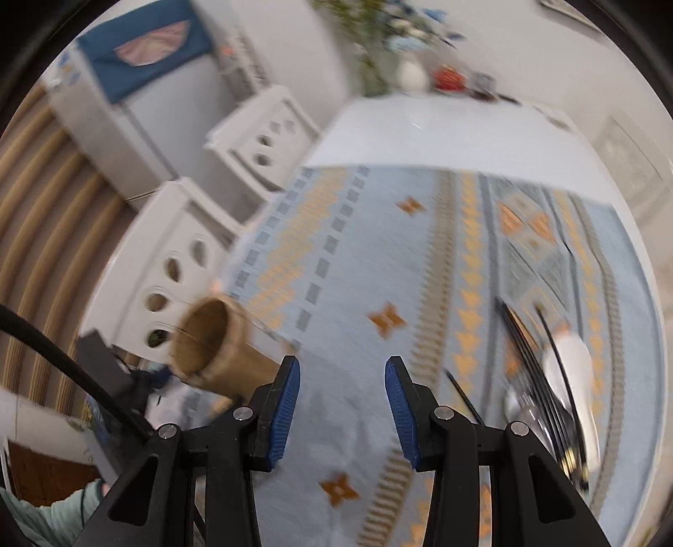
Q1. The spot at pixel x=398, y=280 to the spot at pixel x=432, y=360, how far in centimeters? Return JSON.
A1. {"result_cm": 11.2}

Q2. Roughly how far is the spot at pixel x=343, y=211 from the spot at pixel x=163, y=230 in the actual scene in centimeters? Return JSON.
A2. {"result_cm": 32.5}

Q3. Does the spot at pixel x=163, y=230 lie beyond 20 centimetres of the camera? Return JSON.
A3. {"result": true}

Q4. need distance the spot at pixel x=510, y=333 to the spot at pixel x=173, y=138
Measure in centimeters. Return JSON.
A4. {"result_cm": 115.6}

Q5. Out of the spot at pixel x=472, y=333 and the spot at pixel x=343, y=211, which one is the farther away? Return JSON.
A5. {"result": "spot at pixel x=343, y=211"}

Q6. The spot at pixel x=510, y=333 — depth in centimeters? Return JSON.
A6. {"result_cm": 25.4}

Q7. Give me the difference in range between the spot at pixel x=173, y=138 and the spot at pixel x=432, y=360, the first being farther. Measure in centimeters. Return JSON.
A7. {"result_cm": 44.1}

